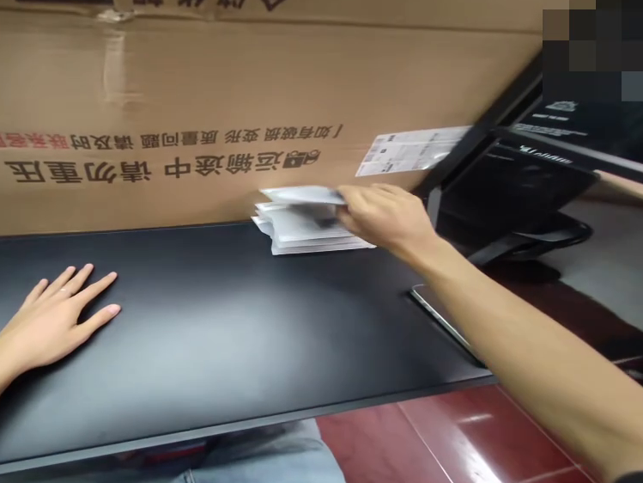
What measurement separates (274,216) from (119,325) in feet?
1.069

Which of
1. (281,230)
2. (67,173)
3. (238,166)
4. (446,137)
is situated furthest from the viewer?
(446,137)

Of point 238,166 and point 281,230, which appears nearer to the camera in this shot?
point 238,166

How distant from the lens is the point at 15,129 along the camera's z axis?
8.10 inches

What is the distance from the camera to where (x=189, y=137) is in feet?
1.065

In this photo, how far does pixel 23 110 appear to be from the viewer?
7.78 inches

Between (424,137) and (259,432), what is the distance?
0.655 metres

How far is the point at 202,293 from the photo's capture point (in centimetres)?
39.2

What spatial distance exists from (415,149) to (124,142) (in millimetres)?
495

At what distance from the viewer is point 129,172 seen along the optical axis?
31.5cm

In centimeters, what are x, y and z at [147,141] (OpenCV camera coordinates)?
(-20.7, -17.0, 29.2)

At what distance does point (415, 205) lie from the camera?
428 millimetres

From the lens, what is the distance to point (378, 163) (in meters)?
0.573

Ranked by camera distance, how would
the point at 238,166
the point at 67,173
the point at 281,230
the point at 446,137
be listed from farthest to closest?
the point at 446,137
the point at 281,230
the point at 238,166
the point at 67,173

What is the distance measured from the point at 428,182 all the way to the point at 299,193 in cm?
31.7

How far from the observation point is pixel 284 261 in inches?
21.53

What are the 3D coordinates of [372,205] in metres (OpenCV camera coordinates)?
(0.057, -0.060, 0.405)

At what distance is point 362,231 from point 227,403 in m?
0.323

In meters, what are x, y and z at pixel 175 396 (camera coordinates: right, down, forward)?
(-0.151, 0.228, 0.271)

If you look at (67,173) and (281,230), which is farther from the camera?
(281,230)

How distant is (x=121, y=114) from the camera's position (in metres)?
0.249

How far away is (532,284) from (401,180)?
2404 millimetres
